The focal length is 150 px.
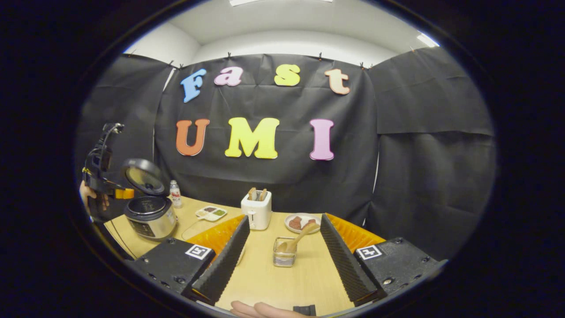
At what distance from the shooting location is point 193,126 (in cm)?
86.9

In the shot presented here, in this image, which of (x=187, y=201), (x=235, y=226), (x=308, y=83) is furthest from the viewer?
(x=308, y=83)

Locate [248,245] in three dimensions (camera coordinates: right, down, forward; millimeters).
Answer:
(-144, 392, 472)

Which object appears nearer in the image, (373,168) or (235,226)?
(235,226)

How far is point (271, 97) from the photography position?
0.929 meters

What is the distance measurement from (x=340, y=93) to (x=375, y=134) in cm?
43.7

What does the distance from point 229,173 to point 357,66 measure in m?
1.538

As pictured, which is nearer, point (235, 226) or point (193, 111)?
point (235, 226)

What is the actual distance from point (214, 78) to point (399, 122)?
1.428 metres

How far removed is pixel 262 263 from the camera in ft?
1.214

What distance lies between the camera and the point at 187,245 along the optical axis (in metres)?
0.063

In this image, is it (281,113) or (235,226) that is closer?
(235,226)

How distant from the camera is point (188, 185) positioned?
87.8cm

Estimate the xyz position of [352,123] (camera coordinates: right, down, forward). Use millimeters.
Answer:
(499, -314, 907)

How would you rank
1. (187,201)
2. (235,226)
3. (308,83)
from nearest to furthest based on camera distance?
(235,226), (187,201), (308,83)

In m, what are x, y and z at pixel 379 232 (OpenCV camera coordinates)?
(0.684, 0.569, 0.714)

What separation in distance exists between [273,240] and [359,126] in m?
0.980

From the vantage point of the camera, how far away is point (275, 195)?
936 millimetres

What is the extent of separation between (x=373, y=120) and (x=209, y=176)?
1.297 metres

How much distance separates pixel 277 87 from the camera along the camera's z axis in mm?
925

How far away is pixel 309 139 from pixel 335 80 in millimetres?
618

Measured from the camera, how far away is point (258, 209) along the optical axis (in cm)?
59.1

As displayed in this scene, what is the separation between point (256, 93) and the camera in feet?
3.050
